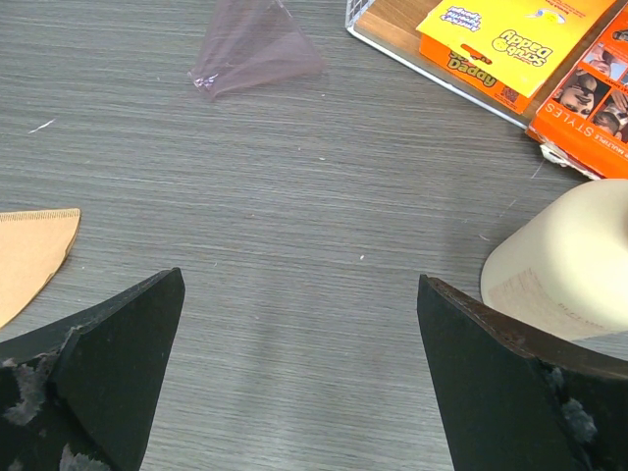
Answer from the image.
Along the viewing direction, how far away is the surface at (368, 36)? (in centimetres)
Its depth is about 39cm.

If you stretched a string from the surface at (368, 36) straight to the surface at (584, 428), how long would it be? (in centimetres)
About 39cm.

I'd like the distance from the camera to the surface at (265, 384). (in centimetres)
Close to 30cm.

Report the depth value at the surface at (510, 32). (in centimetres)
Estimated at 33cm.

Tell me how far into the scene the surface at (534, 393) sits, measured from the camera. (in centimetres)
Maybe 8cm.

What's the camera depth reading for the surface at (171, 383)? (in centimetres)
Approximately 30cm.

